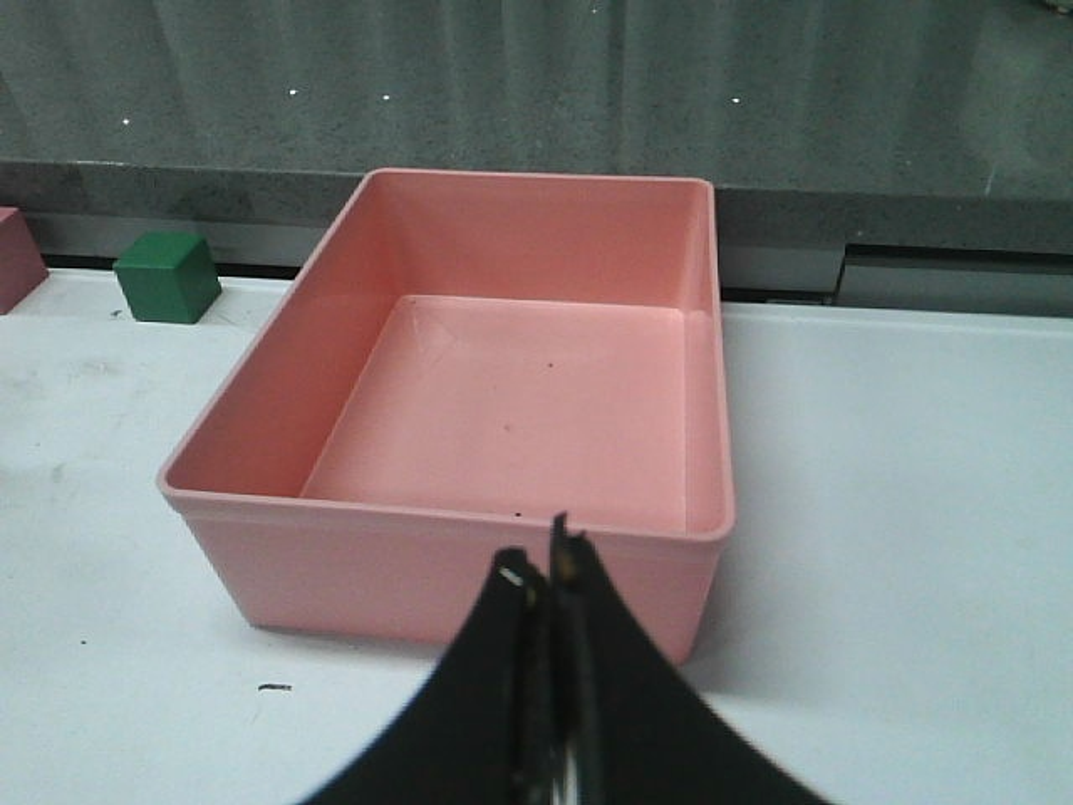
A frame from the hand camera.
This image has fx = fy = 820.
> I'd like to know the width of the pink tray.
9.4 inches
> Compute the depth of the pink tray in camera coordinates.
13.9 inches
